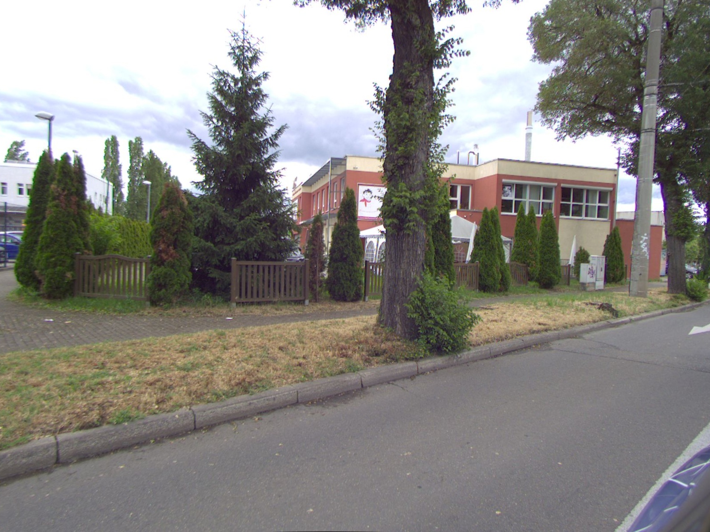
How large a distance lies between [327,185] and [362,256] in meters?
21.2

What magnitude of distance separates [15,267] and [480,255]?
14214 mm

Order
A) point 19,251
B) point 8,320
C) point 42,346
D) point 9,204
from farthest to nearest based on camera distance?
point 9,204 → point 19,251 → point 8,320 → point 42,346

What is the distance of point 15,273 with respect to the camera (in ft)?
32.4

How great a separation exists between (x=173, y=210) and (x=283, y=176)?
12.5 feet

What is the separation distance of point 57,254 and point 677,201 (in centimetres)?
2189

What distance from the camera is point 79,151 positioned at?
10.1 meters

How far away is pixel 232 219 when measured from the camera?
10.6 m

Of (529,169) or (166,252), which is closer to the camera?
(166,252)

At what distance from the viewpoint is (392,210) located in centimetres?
646

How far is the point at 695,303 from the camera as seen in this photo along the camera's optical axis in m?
17.5

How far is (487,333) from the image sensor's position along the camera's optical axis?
797cm

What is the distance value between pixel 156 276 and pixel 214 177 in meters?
3.79

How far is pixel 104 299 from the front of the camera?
9.37 m

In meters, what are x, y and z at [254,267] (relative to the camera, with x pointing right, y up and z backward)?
(-2.74, -0.03, -11.77)

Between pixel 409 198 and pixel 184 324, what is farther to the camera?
pixel 184 324

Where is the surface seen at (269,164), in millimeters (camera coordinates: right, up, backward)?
(-2292, 2608, -11580)

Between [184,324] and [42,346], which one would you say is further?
[184,324]

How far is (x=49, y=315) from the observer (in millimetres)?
8147

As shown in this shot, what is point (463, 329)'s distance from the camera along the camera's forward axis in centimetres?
657

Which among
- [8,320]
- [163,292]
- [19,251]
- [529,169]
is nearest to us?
[8,320]

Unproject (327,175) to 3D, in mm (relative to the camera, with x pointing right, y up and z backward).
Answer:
(-2057, 6453, -32550)

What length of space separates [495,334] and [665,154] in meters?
15.2
